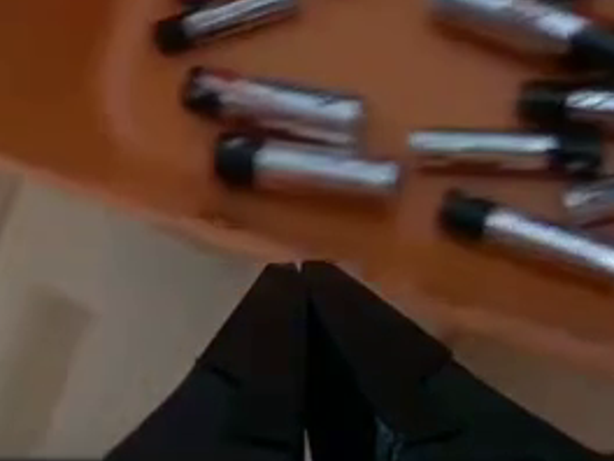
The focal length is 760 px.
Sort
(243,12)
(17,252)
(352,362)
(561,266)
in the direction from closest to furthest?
(352,362), (561,266), (243,12), (17,252)

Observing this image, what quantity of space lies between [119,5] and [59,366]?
0.110 meters

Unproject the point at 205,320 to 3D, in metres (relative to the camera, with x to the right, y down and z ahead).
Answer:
(-0.029, 0.025, 0.210)

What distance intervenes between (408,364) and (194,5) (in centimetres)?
16.6

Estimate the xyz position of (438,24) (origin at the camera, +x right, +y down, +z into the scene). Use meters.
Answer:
(0.034, -0.054, 0.199)

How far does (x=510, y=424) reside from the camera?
0.215 ft

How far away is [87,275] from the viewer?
22.1cm

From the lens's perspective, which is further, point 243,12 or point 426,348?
point 243,12

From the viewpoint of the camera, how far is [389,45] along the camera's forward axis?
0.202 metres

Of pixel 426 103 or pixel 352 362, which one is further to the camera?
pixel 426 103

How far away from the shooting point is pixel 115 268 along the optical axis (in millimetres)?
219

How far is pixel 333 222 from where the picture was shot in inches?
7.83

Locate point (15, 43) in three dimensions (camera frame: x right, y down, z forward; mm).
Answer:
(-78, -50, 190)

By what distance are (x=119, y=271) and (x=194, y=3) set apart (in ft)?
0.268

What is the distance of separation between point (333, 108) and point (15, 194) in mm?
109

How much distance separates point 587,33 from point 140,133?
12.1 cm

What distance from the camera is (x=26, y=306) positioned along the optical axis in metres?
0.225

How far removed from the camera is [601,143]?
182 millimetres

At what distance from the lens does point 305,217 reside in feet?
0.657

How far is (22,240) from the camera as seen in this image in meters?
0.228

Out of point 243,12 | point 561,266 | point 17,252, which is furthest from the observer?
point 17,252

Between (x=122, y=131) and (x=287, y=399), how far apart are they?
0.165 meters

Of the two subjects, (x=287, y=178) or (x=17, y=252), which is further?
(x=17, y=252)
